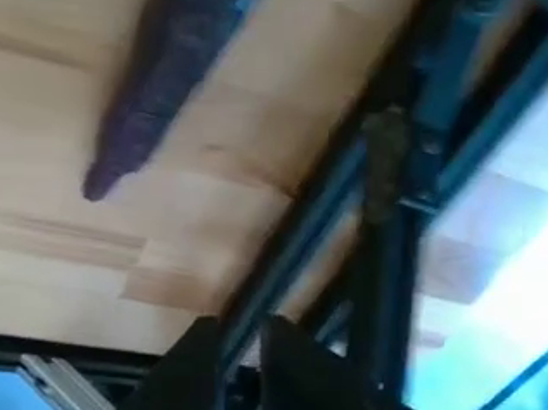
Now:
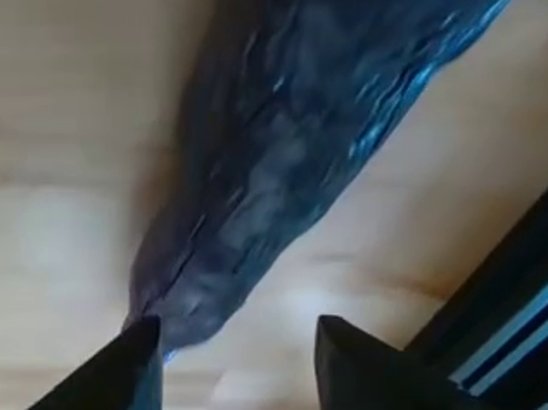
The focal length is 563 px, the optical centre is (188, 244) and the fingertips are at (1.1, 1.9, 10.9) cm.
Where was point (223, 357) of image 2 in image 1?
[146, 223]
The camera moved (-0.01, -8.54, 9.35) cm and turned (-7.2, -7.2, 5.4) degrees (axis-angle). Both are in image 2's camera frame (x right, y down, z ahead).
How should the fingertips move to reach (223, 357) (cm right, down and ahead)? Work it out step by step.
Same point in image 1: (146, 223)
Lens distortion: small
With the camera's turn undone = (146, 223) rotated by (7.2, 7.2, -5.4) degrees = (212, 152)
Shift in y = 152 - 357 = -205 px
Pixels from centre = 152 - 244 = -92 px
Depth = (focal length * move down - pixels from centre * move ahead) / shift = (563 * (-8.54) - (-92) * 9.35) / (-205) = (-4808.02 - (-860.2)) / (-205) = -3947.82 / (-205) = 19.3 cm
Right of the camera = (x - centre x) * depth / focal length = (223 - 188) * 19.3 / 563 = 1.2 cm
Down from the camera = (y - centre y) * depth / focal length = (357 - 244) * 19.3 / 563 = 3.9 cm
From the fingertips = (right, down, depth) - fingertips = (1.2, 3.9, 19.3) - (1.1, 1.9, 10.9) = (0.1, 2.0, 8.4) cm
Between the fingers? no
